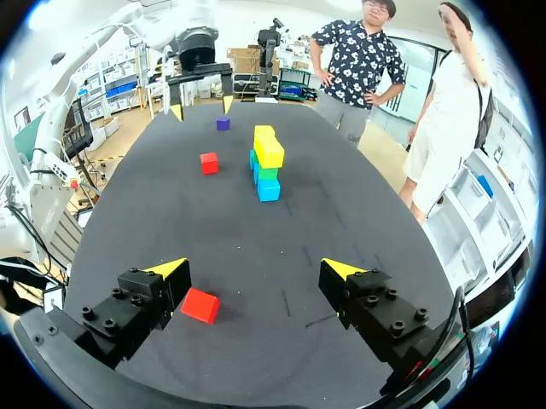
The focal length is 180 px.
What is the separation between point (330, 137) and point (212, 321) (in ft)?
1.828

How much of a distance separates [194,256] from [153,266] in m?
0.060

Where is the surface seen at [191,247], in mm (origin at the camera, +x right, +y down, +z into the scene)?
(-96, 67, 227)

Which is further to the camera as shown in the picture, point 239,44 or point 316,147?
point 239,44

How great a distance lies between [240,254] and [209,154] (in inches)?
8.16

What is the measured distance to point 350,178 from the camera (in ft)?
1.213

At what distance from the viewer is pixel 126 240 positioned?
0.216 m

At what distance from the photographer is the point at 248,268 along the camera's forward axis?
214mm

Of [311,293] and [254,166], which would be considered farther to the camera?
[254,166]

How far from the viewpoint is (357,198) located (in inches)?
12.73

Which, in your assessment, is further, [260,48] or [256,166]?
[260,48]

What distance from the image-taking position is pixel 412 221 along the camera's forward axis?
0.947 ft

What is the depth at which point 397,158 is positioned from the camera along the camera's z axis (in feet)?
7.012

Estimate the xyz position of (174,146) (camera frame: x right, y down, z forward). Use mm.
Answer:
(-223, -133, 410)

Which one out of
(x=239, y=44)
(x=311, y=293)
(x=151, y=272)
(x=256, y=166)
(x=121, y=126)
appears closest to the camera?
(x=151, y=272)

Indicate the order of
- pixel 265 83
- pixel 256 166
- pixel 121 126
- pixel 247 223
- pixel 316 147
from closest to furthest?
1. pixel 247 223
2. pixel 256 166
3. pixel 316 147
4. pixel 265 83
5. pixel 121 126

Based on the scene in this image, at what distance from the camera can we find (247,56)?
271.4 cm

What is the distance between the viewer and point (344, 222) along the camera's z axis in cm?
27.8

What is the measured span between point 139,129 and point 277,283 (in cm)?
294.5

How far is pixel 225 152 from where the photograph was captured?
1.324ft

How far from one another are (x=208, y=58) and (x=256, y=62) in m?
3.421

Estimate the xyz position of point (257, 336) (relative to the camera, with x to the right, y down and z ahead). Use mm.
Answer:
(-5, 150, 153)

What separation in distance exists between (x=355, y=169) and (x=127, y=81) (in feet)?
15.393
